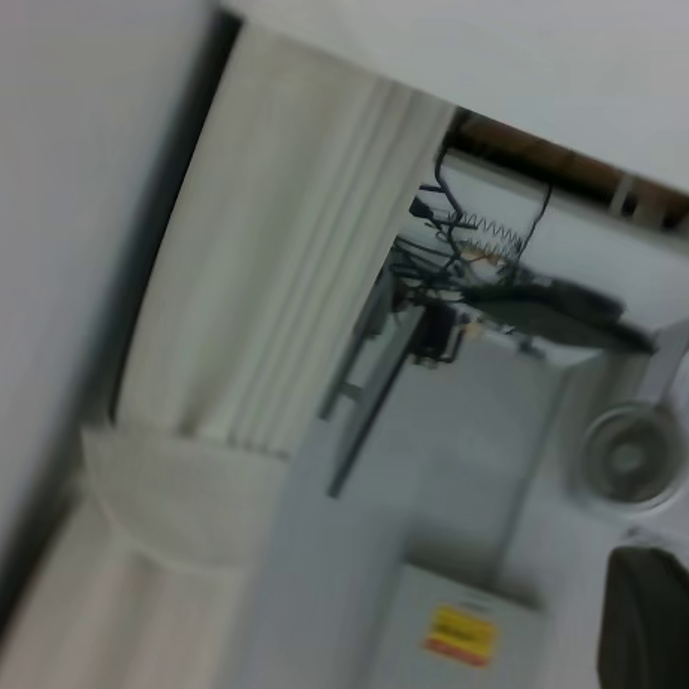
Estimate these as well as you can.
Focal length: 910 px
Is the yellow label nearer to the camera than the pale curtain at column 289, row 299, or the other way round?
pale curtain

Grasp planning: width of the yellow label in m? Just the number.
0.19

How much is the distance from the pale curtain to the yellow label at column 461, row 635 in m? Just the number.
2.09

